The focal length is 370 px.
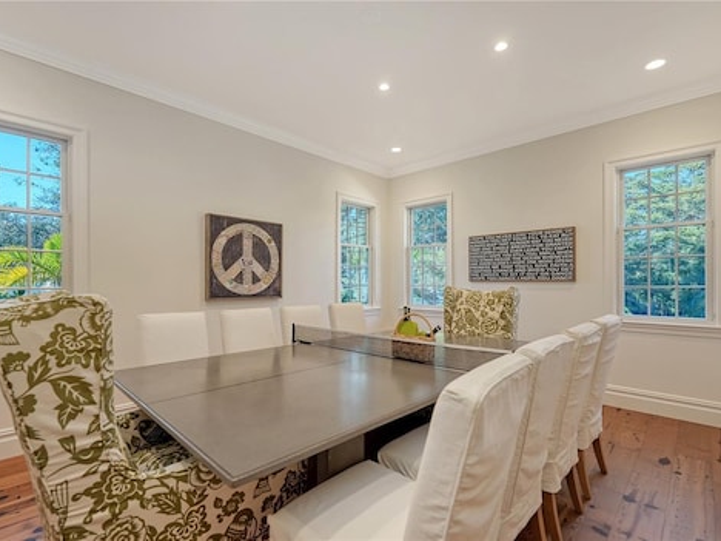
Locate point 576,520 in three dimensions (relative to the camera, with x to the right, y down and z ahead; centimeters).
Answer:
(110, 127, 190)

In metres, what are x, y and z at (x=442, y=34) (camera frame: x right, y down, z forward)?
(0.56, -1.60, 2.52)

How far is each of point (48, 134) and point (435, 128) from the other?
3504 mm

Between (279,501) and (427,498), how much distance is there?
848 mm

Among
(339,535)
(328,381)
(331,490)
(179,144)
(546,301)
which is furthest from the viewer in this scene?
(546,301)

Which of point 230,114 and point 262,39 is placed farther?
point 230,114

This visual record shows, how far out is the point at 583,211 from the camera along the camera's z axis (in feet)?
12.5

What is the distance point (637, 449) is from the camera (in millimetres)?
2696

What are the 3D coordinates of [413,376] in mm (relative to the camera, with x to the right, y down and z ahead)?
(264, 529, 1846)

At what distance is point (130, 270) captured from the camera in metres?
3.11

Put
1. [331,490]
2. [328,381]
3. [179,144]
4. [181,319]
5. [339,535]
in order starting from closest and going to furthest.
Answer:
[339,535], [331,490], [328,381], [181,319], [179,144]

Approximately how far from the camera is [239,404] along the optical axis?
1445 millimetres

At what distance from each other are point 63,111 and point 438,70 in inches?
115

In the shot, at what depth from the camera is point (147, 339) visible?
2.26 m

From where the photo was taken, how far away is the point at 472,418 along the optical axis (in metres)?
0.79

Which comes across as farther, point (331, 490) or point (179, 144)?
point (179, 144)

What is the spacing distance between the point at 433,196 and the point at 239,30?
322cm

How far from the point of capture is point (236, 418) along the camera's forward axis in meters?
1.30

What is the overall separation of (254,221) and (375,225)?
6.65ft

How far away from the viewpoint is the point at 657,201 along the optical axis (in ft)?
11.5

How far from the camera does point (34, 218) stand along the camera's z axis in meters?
2.76

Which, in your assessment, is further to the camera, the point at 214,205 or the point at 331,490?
the point at 214,205

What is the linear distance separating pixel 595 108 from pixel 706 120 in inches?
33.3
